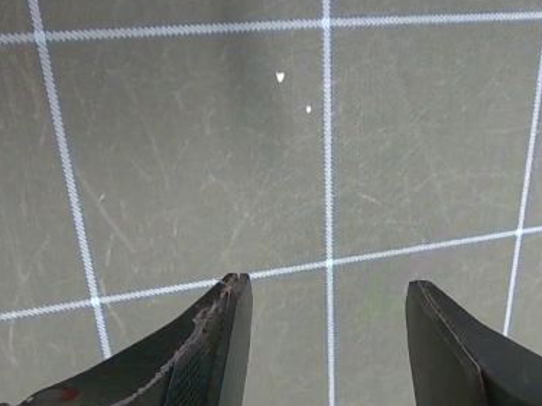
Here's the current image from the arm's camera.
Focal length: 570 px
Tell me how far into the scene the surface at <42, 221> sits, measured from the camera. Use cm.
Around 23.4 cm
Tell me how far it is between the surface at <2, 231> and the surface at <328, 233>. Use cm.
Around 13.4 cm
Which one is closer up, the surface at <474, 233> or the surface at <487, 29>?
The surface at <487, 29>
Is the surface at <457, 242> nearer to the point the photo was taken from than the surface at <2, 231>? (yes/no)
No
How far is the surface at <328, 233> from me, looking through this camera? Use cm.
Around 26.2 cm
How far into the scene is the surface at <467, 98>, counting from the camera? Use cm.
Around 25.0 cm
